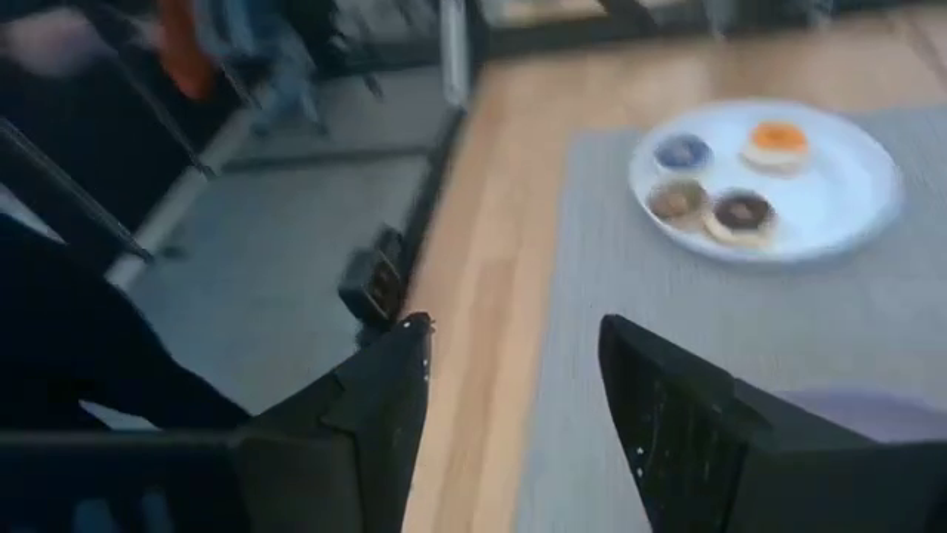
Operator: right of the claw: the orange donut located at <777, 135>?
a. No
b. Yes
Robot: b
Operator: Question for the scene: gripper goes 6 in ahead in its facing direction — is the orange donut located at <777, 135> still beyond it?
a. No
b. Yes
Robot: b
